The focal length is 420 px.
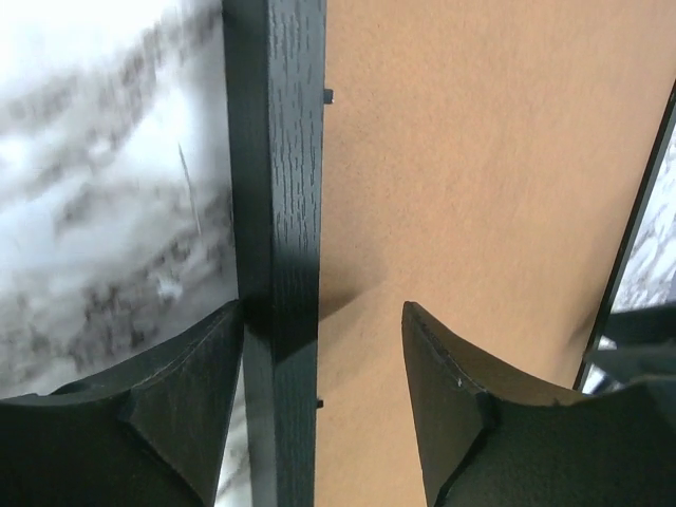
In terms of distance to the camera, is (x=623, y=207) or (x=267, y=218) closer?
(x=267, y=218)

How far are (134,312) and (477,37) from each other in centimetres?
16.7

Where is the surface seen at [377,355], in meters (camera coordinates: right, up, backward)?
(0.017, -0.046, -0.197)

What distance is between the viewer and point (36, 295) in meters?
0.110

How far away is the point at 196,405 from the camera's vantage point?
9.8 centimetres

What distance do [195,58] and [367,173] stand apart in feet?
0.227

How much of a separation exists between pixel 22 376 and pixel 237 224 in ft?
0.242

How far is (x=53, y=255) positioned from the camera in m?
0.109

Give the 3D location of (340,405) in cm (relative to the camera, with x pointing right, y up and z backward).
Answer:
(0.0, -6.8, -19.2)

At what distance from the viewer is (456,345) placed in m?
0.100

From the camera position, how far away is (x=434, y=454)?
9.6 cm

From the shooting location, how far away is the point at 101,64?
10.1 cm

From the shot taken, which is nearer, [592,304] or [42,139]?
[42,139]

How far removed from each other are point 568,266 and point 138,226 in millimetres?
305

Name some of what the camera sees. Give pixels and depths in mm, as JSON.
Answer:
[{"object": "board", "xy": [475, 158], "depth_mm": 195}]

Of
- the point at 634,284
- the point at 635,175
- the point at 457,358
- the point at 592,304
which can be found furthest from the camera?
the point at 634,284

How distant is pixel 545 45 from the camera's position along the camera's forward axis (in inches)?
7.98

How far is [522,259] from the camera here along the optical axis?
26.1cm
